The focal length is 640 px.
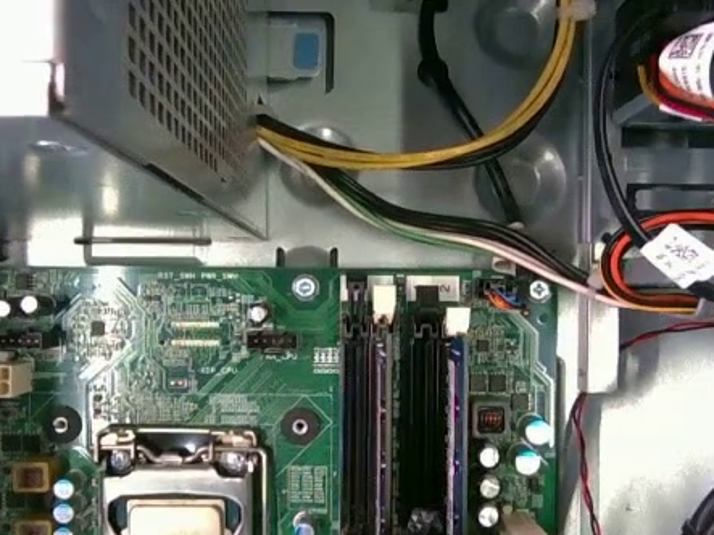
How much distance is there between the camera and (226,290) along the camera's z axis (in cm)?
19.9

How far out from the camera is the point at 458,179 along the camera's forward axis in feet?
0.687

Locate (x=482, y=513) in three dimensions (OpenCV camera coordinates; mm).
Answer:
(37, 73, 185)

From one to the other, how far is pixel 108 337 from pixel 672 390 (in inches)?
7.35

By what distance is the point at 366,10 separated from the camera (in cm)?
21.3

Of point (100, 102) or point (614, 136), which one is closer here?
point (100, 102)

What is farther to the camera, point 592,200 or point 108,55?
point 592,200

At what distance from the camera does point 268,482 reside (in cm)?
19.3

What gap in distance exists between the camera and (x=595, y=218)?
8.17 inches

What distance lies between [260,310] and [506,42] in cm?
11.8

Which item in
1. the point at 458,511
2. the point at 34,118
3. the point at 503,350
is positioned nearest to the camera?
the point at 34,118

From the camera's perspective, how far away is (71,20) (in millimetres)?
61

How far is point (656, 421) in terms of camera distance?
21.4 centimetres

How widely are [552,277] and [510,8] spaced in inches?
3.57

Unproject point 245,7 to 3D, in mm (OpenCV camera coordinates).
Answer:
(-29, -68, 170)

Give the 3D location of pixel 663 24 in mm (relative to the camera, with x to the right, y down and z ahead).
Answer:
(70, -55, 149)

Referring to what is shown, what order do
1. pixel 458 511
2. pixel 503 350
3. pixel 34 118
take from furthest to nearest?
pixel 503 350 → pixel 458 511 → pixel 34 118

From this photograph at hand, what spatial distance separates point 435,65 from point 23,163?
0.155 meters

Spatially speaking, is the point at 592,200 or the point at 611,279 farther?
the point at 592,200

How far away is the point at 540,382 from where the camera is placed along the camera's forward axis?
0.199m

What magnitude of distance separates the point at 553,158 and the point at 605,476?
108 mm

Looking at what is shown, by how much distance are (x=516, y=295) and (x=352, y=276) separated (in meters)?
0.051

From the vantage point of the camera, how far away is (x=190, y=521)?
0.622 feet
